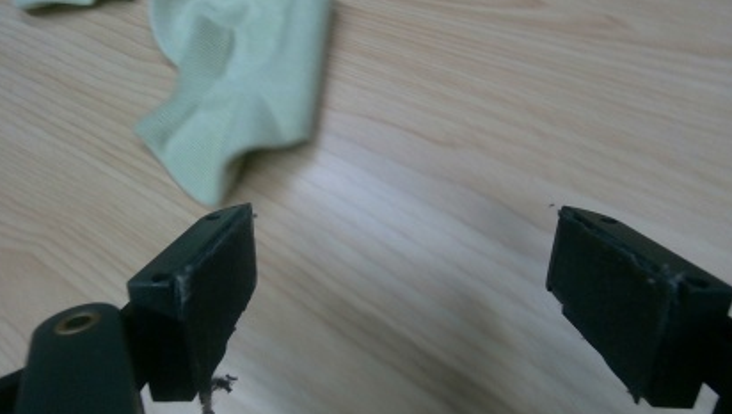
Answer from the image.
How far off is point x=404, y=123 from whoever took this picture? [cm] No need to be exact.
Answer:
16 centimeters
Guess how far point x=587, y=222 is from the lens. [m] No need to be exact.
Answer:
0.08 meters
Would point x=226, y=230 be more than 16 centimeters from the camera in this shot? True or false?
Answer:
False
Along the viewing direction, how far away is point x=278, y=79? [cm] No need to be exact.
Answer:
18 centimeters
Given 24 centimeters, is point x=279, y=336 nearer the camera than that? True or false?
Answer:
True
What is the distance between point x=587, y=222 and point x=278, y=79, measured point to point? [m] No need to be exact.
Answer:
0.14 meters
